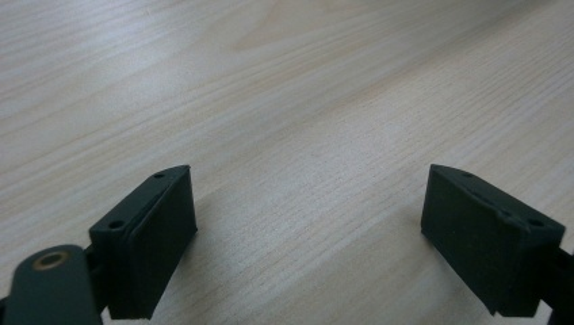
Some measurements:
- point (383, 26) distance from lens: 164 mm.
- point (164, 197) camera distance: 73 mm.
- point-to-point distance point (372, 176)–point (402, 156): 17 mm.
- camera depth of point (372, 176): 119 mm.
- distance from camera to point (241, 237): 106 mm.
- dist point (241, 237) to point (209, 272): 16 mm.
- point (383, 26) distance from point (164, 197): 150 mm.
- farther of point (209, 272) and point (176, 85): Point (176, 85).
